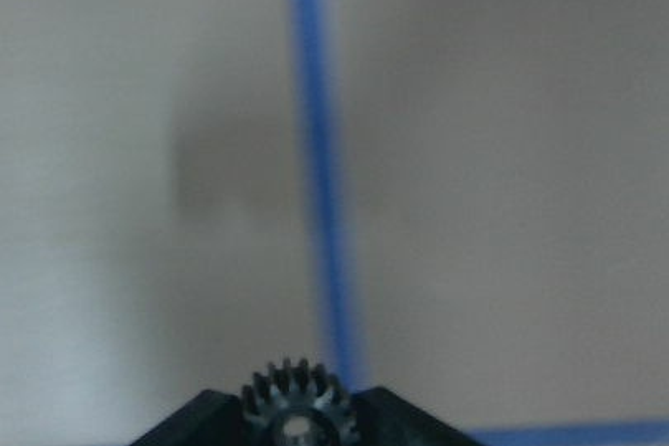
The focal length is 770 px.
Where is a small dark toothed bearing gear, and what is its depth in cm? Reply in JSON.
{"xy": [296, 407], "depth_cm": 13.5}
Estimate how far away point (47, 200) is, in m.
0.242
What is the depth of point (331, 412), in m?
0.134
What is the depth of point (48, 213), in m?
0.243
